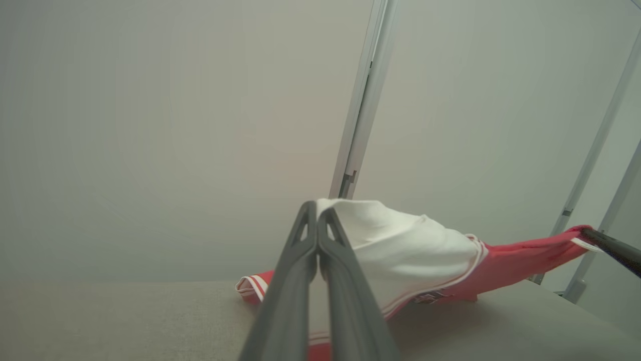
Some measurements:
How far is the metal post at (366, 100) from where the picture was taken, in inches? 24 inches.
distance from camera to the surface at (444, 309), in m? 0.38 meters.
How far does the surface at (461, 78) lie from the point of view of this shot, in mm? 661 millimeters.
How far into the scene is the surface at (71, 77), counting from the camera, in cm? 41 centimeters.
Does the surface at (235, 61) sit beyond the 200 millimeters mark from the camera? Yes.
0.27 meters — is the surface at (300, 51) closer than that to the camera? No.
